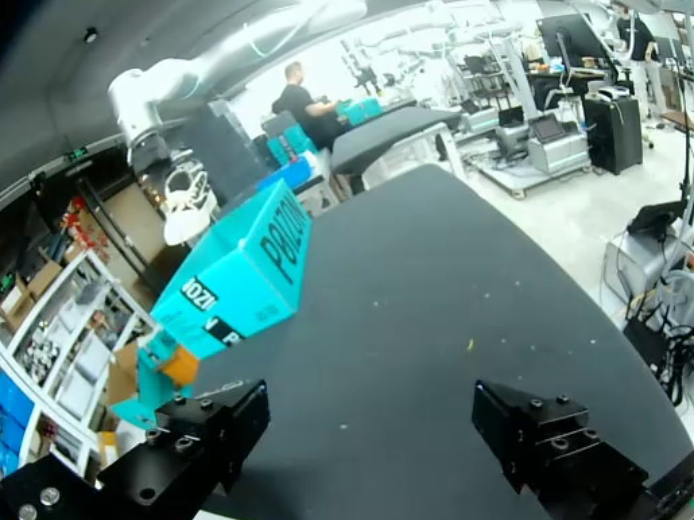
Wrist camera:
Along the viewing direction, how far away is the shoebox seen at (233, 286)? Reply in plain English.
Estimated at 0.5 m.
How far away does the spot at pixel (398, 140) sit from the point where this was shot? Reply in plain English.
Somewhere near 1.3 m.
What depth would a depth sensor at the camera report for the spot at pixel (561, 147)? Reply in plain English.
Close to 1.4 m.
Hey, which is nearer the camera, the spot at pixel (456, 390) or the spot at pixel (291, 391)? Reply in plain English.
Looks like the spot at pixel (456, 390).
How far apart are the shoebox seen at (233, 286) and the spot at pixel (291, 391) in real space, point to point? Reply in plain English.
Around 0.2 m.
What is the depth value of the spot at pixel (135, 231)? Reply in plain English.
It's 2.7 m away.
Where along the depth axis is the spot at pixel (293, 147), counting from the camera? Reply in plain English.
Around 1.9 m.
